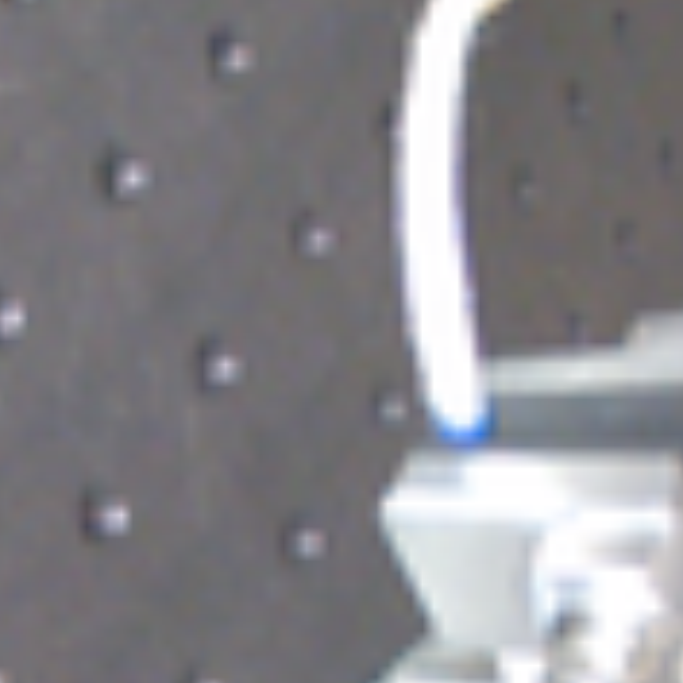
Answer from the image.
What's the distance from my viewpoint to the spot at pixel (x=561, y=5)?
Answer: The depth at the spot at pixel (x=561, y=5) is 23.8cm.
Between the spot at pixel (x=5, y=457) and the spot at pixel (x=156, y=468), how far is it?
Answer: The spot at pixel (x=5, y=457) lies at a distance from the spot at pixel (x=156, y=468) of about 2.3cm.
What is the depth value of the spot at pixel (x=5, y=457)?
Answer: The picture puts the spot at pixel (x=5, y=457) at a depth of 14.9cm.
